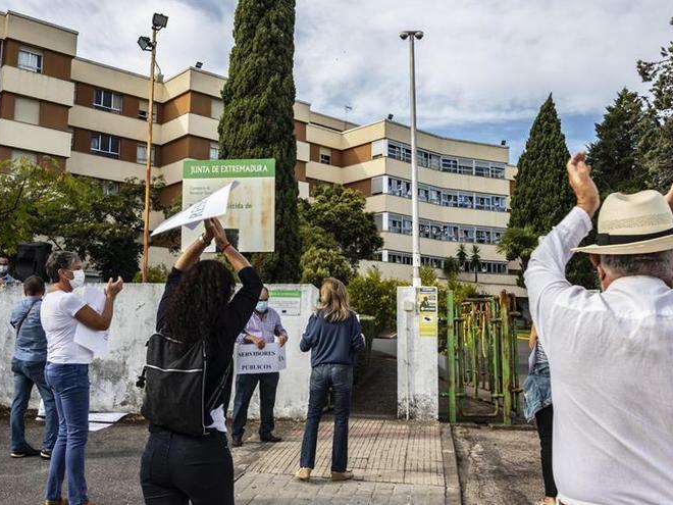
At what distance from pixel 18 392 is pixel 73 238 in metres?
23.8

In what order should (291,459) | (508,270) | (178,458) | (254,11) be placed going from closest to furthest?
(178,458), (291,459), (254,11), (508,270)

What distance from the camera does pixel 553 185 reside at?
4174cm

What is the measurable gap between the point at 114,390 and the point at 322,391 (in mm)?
4733

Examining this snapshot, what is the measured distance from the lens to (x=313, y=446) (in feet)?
20.3

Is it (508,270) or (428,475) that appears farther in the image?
(508,270)

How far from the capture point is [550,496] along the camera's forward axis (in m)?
5.42

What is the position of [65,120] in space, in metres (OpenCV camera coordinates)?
(-14.30, -6.95, 34.51)

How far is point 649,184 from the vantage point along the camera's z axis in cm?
2217

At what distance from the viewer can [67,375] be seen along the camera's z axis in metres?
4.86

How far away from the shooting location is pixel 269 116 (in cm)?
1769

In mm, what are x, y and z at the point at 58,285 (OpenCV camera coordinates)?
(-2162, 254, 5079)

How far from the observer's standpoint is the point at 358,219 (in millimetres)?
36304

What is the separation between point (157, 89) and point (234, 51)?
2339cm

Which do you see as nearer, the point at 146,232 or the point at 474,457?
the point at 474,457

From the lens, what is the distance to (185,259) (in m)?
3.43

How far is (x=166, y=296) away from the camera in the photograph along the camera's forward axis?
3.18 meters

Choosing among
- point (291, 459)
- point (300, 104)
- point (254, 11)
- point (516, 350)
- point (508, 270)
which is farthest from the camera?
point (508, 270)

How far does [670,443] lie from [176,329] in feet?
6.44

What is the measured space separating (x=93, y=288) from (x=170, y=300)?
2.64 meters

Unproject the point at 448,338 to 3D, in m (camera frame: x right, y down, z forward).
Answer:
(1.64, 1.26, 9.84)

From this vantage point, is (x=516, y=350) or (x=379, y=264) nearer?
(x=516, y=350)

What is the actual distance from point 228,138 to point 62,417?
13.6 m
